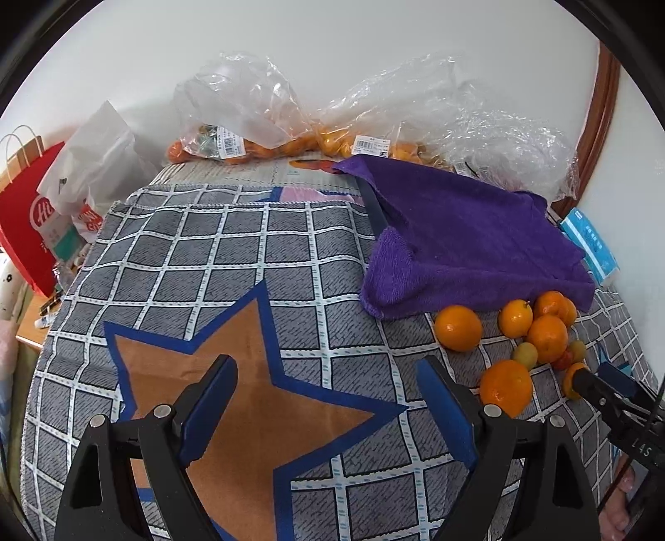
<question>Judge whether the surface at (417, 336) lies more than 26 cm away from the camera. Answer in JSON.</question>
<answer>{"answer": false}</answer>
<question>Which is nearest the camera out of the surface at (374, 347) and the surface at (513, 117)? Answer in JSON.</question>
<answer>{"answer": "surface at (374, 347)"}</answer>
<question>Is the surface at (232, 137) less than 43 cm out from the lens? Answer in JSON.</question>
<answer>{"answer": true}</answer>
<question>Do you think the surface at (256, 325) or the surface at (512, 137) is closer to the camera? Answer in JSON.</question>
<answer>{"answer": "surface at (256, 325)"}</answer>
